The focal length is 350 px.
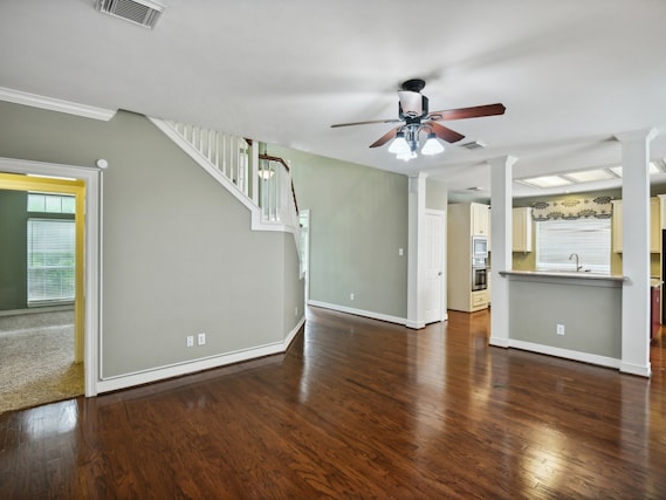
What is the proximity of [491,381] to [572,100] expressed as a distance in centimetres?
267

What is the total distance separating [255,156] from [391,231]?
9.78ft

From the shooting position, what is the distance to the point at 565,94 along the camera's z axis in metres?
2.87

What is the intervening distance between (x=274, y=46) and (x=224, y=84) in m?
0.71

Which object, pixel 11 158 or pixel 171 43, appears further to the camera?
pixel 11 158

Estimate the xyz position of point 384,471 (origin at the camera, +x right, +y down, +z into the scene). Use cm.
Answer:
(31, 133, 213)

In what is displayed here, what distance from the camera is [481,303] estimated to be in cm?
745

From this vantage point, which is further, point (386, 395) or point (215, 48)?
point (386, 395)

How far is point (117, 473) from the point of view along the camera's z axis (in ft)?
6.78

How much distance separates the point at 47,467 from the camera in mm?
2106

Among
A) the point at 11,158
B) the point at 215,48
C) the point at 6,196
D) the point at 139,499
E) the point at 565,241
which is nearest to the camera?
the point at 139,499

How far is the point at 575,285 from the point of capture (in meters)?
4.37

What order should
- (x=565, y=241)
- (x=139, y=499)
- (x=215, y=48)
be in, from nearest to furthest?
1. (x=139, y=499)
2. (x=215, y=48)
3. (x=565, y=241)

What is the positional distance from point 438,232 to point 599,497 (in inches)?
188

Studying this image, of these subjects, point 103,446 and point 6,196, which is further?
point 6,196

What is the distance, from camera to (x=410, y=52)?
7.33 feet

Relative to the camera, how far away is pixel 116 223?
126 inches

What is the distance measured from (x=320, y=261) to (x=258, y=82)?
5.10 meters

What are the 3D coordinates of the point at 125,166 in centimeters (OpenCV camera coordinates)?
(-194, -78, 324)

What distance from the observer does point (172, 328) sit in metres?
3.55

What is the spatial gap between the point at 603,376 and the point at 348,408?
2.85 m

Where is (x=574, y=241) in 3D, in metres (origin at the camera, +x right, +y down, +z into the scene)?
(5.11, -0.18, 7.65)

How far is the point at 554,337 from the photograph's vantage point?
4.51 metres
